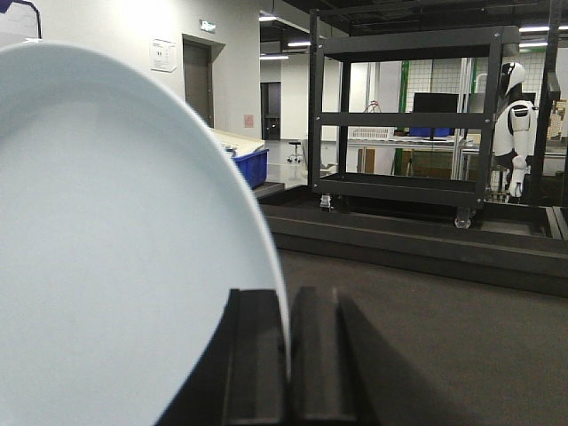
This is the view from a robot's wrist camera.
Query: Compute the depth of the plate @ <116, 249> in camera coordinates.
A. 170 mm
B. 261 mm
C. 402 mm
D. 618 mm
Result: A.
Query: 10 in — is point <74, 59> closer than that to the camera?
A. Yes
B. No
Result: A.
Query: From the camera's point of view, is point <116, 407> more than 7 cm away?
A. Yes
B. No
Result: A.
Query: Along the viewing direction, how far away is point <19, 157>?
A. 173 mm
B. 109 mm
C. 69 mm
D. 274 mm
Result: A.
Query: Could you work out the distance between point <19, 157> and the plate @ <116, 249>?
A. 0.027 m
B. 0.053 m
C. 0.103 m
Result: B.
